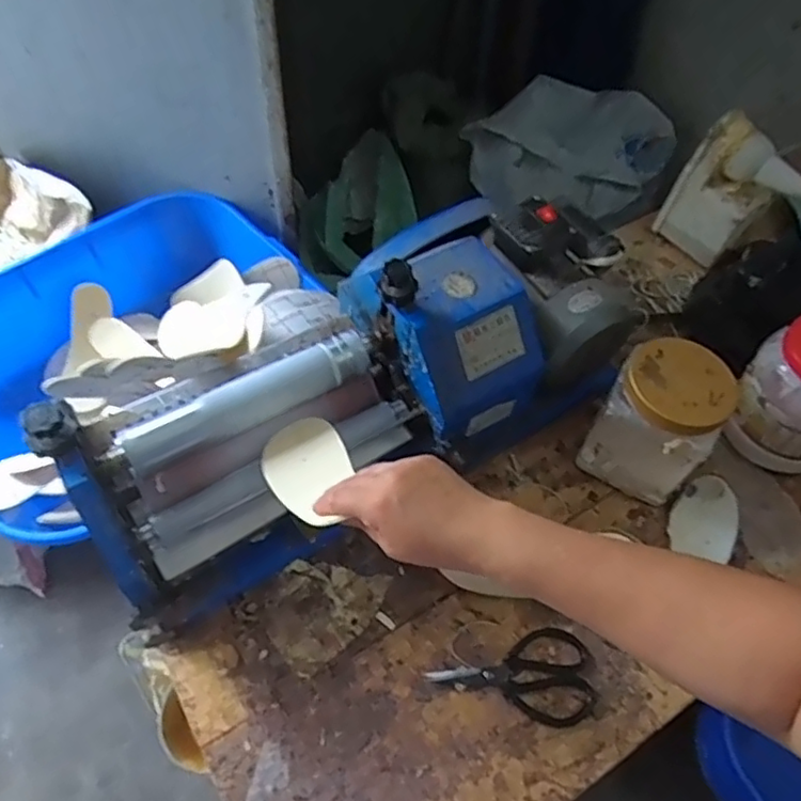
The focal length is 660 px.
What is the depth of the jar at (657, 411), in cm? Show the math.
Endpoints: (702, 345), (623, 492)
Physical size: about 19.8 cm
Apparent size = sqrt((702 - 623)^2 + (492 - 345)^2) = 167 px
Distance = focal length * physical size / apparent size = 660 * 19.8 / 167 = 78.3 cm
